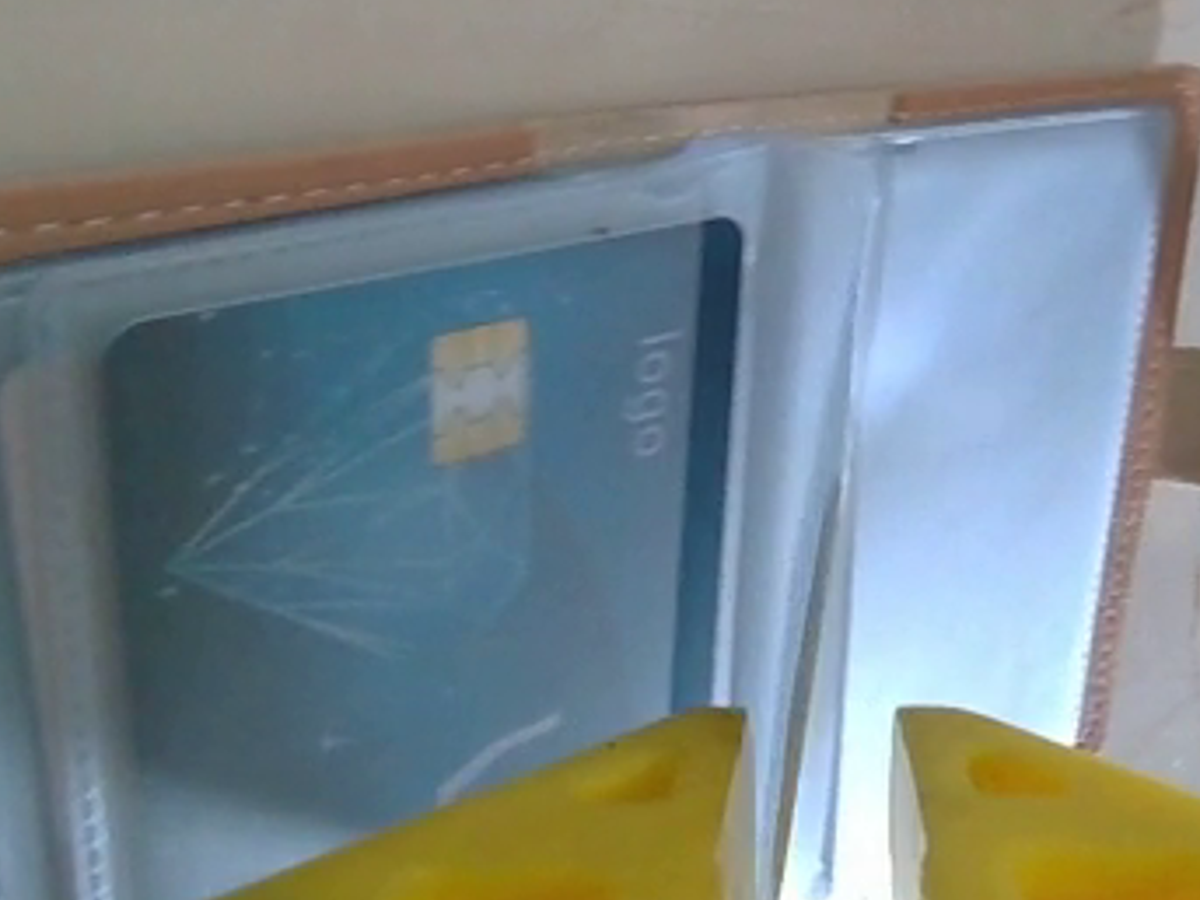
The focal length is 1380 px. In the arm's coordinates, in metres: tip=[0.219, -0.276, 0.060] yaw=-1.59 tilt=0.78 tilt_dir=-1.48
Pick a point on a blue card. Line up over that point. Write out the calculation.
Blue card: at (414, 513)
Going straight down, the gripper lands at: (539, 578)
Error right in the image ~ -0.010 m
Error up in the image ~ 0.011 m
Image right, in the arm's axes = (cos(yaw), sin(yaw)) = (cos(-1.59), sin(-1.59)) = (-0.019, -1.000)
Image up, in the arm's axes = (-sin(yaw), cos(yaw)) = (1.000, -0.019)
Move = error right * image right + error up * image up = -0.010 * (-0.019, -1.000) + 0.011 * (1.000, -0.019) = (0.011, 0.010) m
New position = tip + move = (0.219, -0.276) + (0.011, 0.010) = (0.230, -0.266) m
Distance to move = sqrt(0.011**2 + 0.010**2) = 0.015 m
Already lined up (within 0.02 m)? 0.015 < 0.02, so yes
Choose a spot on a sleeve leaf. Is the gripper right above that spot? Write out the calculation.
Sleeve leaf: at (834, 442)
Going straight down, the gripper lands at: (539, 578)
Error right in the image ~ 0.035 m
Error up in the image ~ 0.000 m
Image right, in the arm's axes = (cos(yaw), sin(yaw)) = (cos(-1.59), sin(-1.59)) = (-0.019, -1.000)
Image up, in the arm's axes = (-sin(yaw), cos(yaw)) = (1.000, -0.019)
Move = error right * image right + error up * image up = 0.035 * (-0.019, -1.000) + 0.000 * (1.000, -0.019) = (-0.001, -0.035) m
New position = tip + move = (0.219, -0.276) + (-0.001, -0.035) = (0.218, -0.311) m
Distance to move = sqrt((-0.001)**2 + (-0.035)**2) = 0.035 m
Lined up (within 0.02 m)? 0.035 >= 0.02, so no
